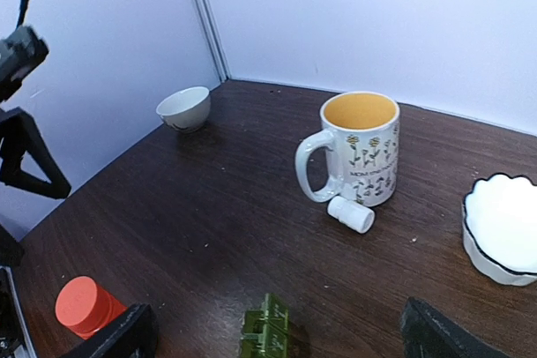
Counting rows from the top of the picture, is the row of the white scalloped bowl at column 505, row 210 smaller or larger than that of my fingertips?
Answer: Smaller
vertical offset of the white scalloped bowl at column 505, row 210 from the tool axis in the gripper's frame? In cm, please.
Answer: Down: 7.7 centimetres
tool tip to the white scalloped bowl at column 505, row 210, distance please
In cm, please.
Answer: 33.5 centimetres
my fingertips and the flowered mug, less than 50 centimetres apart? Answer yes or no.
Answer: Yes
